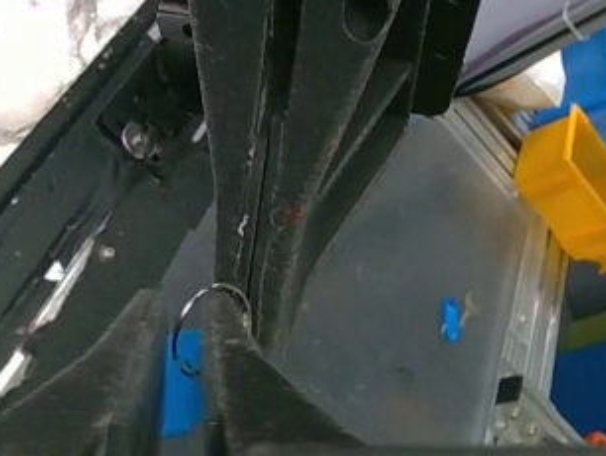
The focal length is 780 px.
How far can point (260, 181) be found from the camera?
0.495 feet

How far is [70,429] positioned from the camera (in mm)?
81

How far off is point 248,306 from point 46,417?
0.075 metres

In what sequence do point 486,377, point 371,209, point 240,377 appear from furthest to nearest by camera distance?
point 486,377 > point 371,209 > point 240,377

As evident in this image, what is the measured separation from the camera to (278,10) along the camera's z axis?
14.5 centimetres

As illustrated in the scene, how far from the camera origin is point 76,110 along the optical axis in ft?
1.840

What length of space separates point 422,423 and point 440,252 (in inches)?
7.56

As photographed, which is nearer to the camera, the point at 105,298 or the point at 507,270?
the point at 105,298

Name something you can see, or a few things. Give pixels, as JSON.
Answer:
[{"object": "keyring", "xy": [214, 306]}]

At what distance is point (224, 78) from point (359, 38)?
0.086ft

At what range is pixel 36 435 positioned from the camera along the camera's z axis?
7.9 cm

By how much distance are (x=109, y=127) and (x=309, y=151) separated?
1.501ft

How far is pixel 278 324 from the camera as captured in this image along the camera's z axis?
0.159 m

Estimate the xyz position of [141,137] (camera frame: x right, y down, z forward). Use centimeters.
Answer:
(-12.6, -7.0, 59.3)

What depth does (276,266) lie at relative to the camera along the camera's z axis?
15.4 centimetres

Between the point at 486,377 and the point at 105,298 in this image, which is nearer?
the point at 105,298

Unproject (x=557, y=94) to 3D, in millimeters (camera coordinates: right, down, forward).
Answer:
(321, -171, 1023)

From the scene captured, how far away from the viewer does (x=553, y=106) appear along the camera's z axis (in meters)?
1.047
